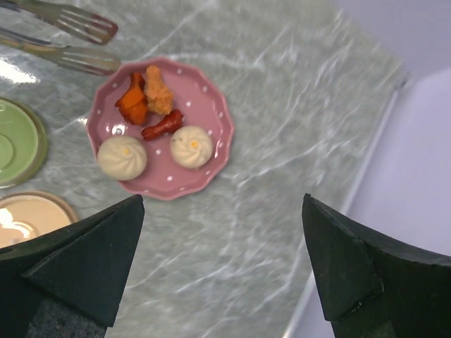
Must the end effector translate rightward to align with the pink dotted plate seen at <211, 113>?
no

